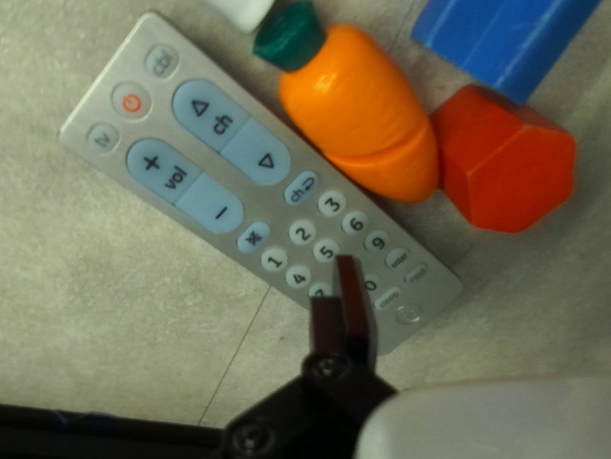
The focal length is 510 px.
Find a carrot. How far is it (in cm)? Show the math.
Pixel: (361, 110)
Edge pixels: (312, 142), (397, 66)
Apparent size = sqrt((397 - 312)^2 + (142 - 66)^2) = 114 px
Actual size ≈ 3.2 cm
Depth = focal length * actual size / apparent size = 510 * 3.2 / 114 = 14.3 cm
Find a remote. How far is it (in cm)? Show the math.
Pixel: (198, 182)
Edge pixels: (228, 255), (307, 144)
Apparent size = sqrt((307 - 228)^2 + (255 - 144)^2) = 136 px
Actual size ≈ 4.7 cm
Depth = focal length * actual size / apparent size = 510 * 4.7 / 136 = 17.6 cm
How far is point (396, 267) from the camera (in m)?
0.192
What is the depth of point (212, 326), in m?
0.228
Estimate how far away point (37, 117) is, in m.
0.162
